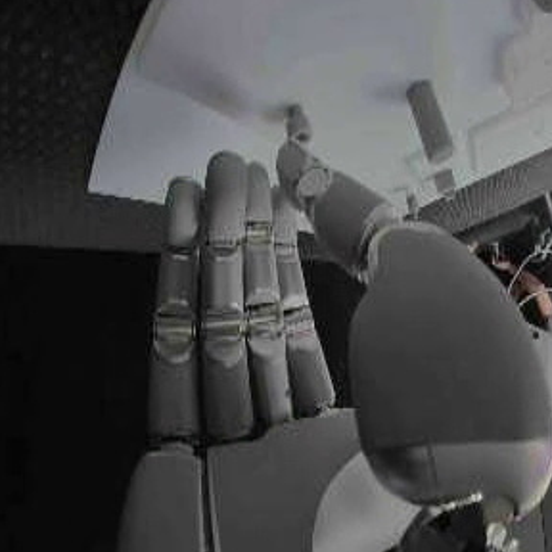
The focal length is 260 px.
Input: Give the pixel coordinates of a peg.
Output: (x=430, y=121)
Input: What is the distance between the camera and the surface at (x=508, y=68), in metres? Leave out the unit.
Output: 0.101
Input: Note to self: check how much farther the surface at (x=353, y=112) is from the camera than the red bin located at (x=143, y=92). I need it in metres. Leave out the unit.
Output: Red bin not found.
